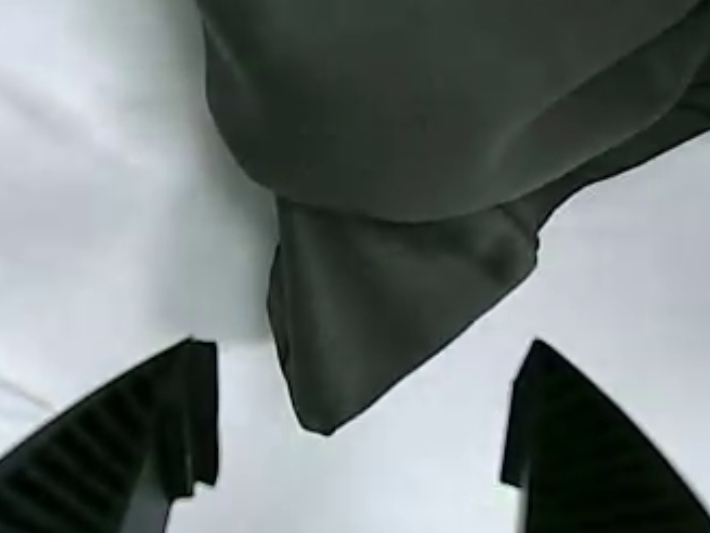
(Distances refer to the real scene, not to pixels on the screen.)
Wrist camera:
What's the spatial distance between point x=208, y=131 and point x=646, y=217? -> About 91mm, straight-line.
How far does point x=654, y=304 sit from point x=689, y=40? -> It's about 63mm.
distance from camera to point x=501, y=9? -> Roughly 169mm from the viewpoint.
